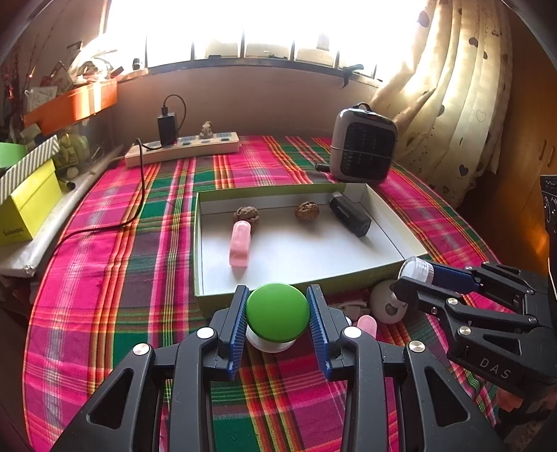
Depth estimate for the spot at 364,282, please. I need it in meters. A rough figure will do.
The camera is 0.19 m from the spot at 364,282.
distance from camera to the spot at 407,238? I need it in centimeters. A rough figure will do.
Estimated at 23 cm.
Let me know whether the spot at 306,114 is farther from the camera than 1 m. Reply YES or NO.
NO
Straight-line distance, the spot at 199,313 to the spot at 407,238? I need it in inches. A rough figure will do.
I'd say 10 in.
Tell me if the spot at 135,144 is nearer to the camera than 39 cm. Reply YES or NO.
NO
